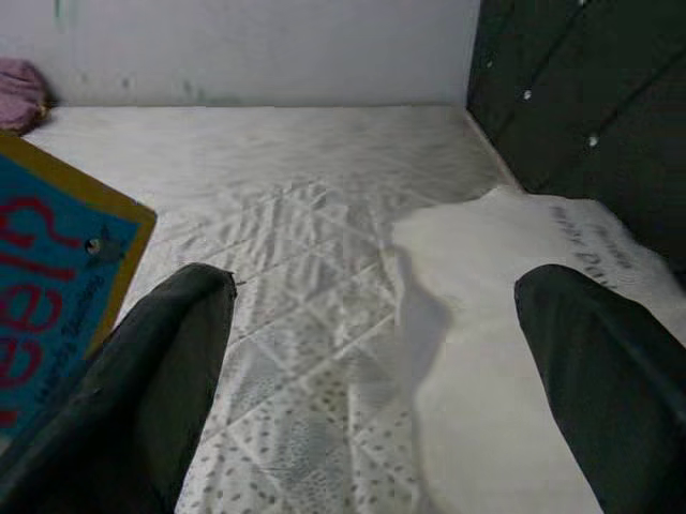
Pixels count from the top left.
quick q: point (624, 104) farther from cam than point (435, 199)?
no
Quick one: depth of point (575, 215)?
~52.0 centimetres
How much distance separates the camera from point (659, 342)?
~6.8 centimetres
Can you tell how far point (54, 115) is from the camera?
~126.1 centimetres
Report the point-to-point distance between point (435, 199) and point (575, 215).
~36.7 centimetres
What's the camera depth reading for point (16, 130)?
~112.4 centimetres
